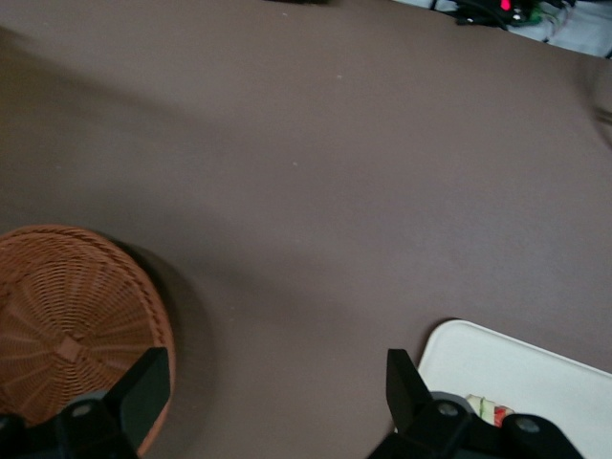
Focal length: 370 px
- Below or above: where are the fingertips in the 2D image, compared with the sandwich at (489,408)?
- above
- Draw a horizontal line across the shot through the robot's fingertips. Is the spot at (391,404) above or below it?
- below
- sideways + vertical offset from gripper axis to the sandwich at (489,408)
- right by 8.2 in / down by 6.8 in
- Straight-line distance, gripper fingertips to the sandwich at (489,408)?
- ~13.3 in
